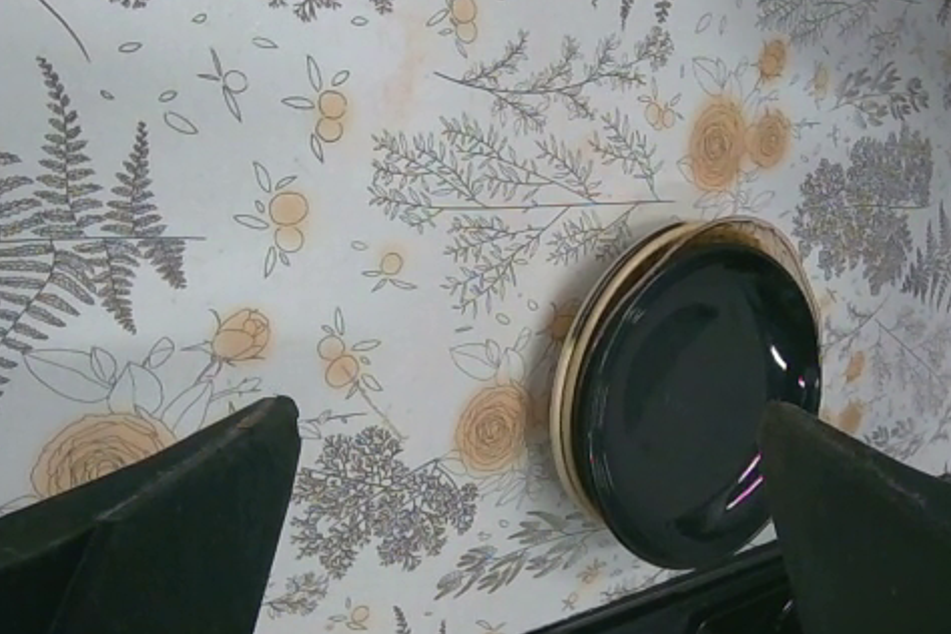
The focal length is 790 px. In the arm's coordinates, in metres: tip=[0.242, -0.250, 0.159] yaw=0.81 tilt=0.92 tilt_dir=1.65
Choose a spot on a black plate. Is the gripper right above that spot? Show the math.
Black plate: at (713, 340)
Going straight down, the gripper lands at: (243, 300)
Error right in the image ≈ 0.206 m
Error up in the image ≈ -0.042 m
Image right, in the arm's axes = (cos(yaw), sin(yaw)) = (cos(0.81), sin(0.81)) = (0.689, 0.724)
Image up, in the arm's axes = (-sin(yaw), cos(yaw)) = (-0.724, 0.689)
Move = error right × image right + error up × image up = 0.206 × (0.689, 0.724) + (-0.042) × (-0.724, 0.689) = (0.172, 0.120) m
Goal = tip + move = (0.242, -0.250) + (0.172, 0.120) = (0.414, -0.130) m
Length of the move = √(0.172² + 0.120²) = 0.210 m
Lined up (within 0.02 m)? 0.210 ≥ 0.02, so no
